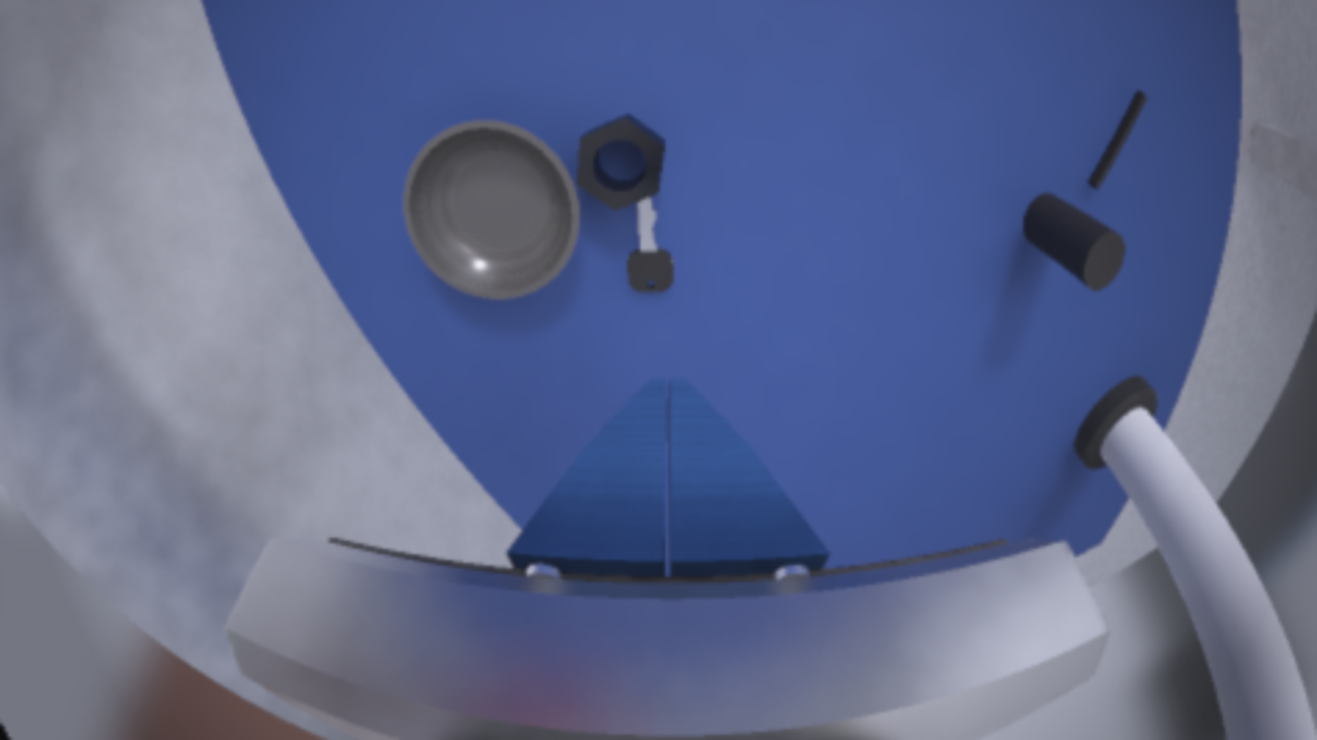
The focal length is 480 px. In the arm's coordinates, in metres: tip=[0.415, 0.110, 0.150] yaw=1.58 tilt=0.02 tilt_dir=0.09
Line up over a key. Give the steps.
Key: pixel (650, 256)
Spot straight below the gripper: (668, 238)
Offset right in the image ≈ -0.008 m
Offset up in the image ≈ -0.007 m
Image right, in the arm's axes = (cos(yaw), sin(yaw)) = (cos(1.58), sin(1.58)) = (-0.009, 1.000)
Image up, in the arm's axes = (-sin(yaw), cos(yaw)) = (-1.000, -0.009)
Move = offset right · image right + offset up · image up = -0.008 · (-0.009, 1.000) + (-0.007) · (-1.000, -0.009) = (0.007, -0.008) m
New position = tip + move = (0.415, 0.110) + (0.007, -0.008) = (0.422, 0.102) m
Distance to move = √(0.007² + (-0.008)²) = 0.011 m
Lined up to begin with (within 0.02 m)? 0.011 < 0.02, so yes
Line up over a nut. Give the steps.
Nut: pixel (616, 189)
Spot straight below the gripper: (668, 238)
Offset right in the image ≈ -0.020 m
Offset up in the image ≈ 0.026 m
Image right, in the arm's axes = (cos(yaw), sin(yaw)) = (cos(1.58), sin(1.58)) = (-0.009, 1.000)
Image up, in the arm's axes = (-sin(yaw), cos(yaw)) = (-1.000, -0.009)
Move = offset right · image right + offset up · image up = -0.020 · (-0.009, 1.000) + 0.026 · (-1.000, -0.009) = (-0.026, -0.020) m
New position = tip + move = (0.415, 0.110) + (-0.026, -0.020) = (0.389, 0.090) m
Distance to move = √((-0.026)² + (-0.020)²) = 0.033 m
Lined up to begin with (within 0.02 m)? 0.033 ≥ 0.02, so no
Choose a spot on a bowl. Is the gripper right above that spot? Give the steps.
Bowl: pixel (492, 209)
Spot straight below the gripper: (668, 238)
Offset right in the image ≈ -0.076 m
Offset up in the image ≈ 0.018 m
Image right, in the arm's axes = (cos(yaw), sin(yaw)) = (cos(1.58), sin(1.58)) = (-0.009, 1.000)
Image up, in the arm's axes = (-sin(yaw), cos(yaw)) = (-1.000, -0.009)
Move = offset right · image right + offset up · image up = -0.076 · (-0.009, 1.000) + 0.018 · (-1.000, -0.009) = (-0.017, -0.076) m
New position = tip + move = (0.415, 0.110) + (-0.017, -0.076) = (0.398, 0.034) m
Distance to move = √((-0.017)² + (-0.076)²) = 0.078 m
Lined up (within 0.02 m)? 0.078 ≥ 0.02, so no
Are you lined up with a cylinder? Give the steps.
Cylinder: pixel (1074, 239)
Spot straight below the gripper: (668, 238)
Offset right in the image ≈ 0.183 m
Offset up in the image ≈ 0.026 m
Image right, in the arm's axes = (cos(yaw), sin(yaw)) = (cos(1.58), sin(1.58)) = (-0.009, 1.000)
Image up, in the arm's axes = (-sin(yaw), cos(yaw)) = (-1.000, -0.009)
Move = offset right · image right + offset up · image up = 0.183 · (-0.009, 1.000) + 0.026 · (-1.000, -0.009) = (-0.028, 0.183) m
New position = tip + move = (0.415, 0.110) + (-0.028, 0.183) = (0.387, 0.293) m
Distance to move = √((-0.028)² + 0.183²) = 0.185 m
Lined up (within 0.02 m)? 0.185 ≥ 0.02, so no
